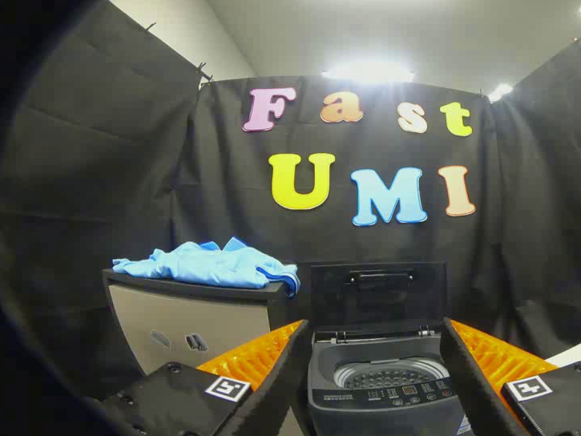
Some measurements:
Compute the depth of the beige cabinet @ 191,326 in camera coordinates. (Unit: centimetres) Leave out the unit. 40.8
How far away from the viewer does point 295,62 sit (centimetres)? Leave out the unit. 254.5
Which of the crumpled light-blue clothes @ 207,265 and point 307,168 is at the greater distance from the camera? point 307,168
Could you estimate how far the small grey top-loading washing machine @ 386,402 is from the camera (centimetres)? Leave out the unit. 34.3
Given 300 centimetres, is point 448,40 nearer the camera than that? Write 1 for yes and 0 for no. 1
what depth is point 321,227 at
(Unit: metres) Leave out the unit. 1.193
